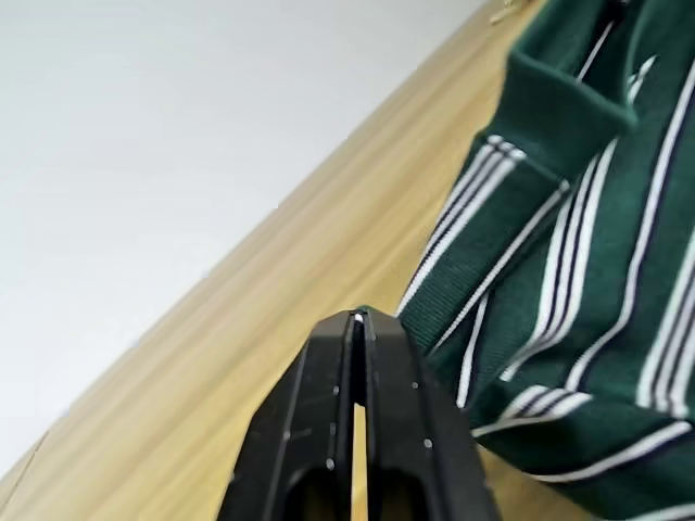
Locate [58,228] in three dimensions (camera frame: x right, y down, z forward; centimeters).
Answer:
(-37.4, -6.4, 41.1)

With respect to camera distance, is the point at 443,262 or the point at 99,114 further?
the point at 99,114

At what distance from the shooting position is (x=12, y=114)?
14.20 inches

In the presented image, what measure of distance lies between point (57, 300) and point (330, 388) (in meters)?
0.535

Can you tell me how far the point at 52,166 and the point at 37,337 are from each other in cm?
22.2

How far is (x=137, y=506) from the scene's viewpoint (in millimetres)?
236

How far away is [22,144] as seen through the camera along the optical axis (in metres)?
0.374

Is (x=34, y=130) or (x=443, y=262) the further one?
(x=34, y=130)

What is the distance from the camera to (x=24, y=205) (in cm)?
39.0

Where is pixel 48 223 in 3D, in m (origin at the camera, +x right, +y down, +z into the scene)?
(-0.381, -0.070, 0.405)

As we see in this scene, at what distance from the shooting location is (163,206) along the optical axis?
0.459m

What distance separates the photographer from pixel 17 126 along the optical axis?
367 mm

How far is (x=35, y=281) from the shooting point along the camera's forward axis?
41.5 centimetres

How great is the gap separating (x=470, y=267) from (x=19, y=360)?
1.940 feet

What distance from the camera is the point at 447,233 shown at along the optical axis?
95 millimetres

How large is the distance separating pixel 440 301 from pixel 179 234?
19.04 inches

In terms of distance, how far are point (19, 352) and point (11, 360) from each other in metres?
0.015

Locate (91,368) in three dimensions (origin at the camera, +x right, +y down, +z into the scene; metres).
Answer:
(-0.377, 0.127, 0.470)

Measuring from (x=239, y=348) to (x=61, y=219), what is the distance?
0.305 m

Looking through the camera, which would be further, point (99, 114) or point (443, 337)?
point (99, 114)

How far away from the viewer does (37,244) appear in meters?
0.406
